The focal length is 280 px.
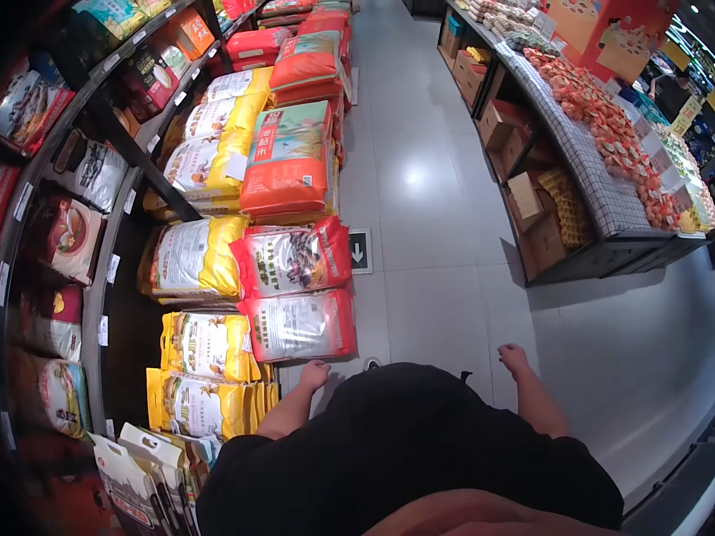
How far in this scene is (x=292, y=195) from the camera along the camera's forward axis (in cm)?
106.7

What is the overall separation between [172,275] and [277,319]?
1.999ft

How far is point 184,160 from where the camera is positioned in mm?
1152

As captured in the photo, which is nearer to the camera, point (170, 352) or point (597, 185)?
point (597, 185)

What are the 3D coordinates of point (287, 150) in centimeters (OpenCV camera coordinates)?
(-30.5, -50.1, 107.8)

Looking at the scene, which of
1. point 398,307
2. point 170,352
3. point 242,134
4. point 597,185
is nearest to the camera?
point 597,185

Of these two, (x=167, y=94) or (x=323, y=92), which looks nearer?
(x=167, y=94)

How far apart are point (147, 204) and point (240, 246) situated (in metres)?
0.641

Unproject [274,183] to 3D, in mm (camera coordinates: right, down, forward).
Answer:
(-345, -342, 1054)

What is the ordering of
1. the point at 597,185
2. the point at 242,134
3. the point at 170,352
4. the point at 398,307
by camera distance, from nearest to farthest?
the point at 597,185 < the point at 170,352 < the point at 242,134 < the point at 398,307

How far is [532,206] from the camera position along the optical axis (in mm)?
1422

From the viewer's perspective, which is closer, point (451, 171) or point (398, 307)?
point (398, 307)

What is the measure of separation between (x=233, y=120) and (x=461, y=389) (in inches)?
62.56

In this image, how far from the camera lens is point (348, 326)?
1.209 metres

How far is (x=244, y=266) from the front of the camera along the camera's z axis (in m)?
1.162

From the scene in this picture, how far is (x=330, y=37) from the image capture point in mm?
1252

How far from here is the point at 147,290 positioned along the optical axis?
3.808 feet

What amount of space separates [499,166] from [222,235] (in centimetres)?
202.7

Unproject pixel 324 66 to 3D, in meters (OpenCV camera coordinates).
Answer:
(-0.196, -1.051, 1.155)

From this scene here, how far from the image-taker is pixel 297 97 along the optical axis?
1331mm

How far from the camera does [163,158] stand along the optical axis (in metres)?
1.198

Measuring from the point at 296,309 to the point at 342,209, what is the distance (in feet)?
3.078

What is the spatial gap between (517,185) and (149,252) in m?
2.233
